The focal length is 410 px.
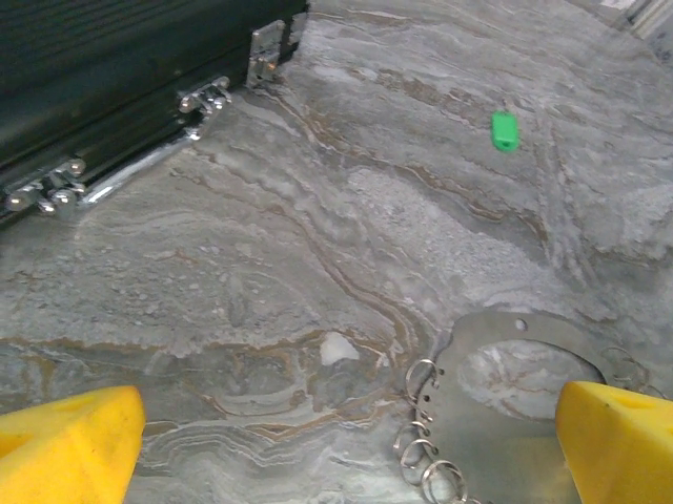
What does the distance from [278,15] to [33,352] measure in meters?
0.219

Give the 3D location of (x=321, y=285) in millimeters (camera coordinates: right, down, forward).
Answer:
(-12, 19, 239)

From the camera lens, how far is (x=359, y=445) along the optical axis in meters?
0.205

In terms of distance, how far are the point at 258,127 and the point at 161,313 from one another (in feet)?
0.458

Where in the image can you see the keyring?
(494,462)

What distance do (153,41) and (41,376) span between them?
158 mm

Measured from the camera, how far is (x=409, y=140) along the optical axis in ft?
1.054

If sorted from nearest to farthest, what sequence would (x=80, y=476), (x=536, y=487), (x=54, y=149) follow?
1. (x=80, y=476)
2. (x=54, y=149)
3. (x=536, y=487)

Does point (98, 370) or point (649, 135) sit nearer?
point (98, 370)

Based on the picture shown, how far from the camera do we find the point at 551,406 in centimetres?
25.3

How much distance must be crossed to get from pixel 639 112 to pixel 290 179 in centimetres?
45.2

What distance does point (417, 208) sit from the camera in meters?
0.291

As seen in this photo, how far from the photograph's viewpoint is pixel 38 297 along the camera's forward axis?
0.188 metres

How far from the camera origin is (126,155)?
0.708 feet

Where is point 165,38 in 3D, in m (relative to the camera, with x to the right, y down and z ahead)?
(-0.084, -0.102, 0.194)

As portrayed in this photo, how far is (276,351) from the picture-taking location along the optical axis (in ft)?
0.698

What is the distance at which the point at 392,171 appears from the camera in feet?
0.981

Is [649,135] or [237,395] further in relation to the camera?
[649,135]
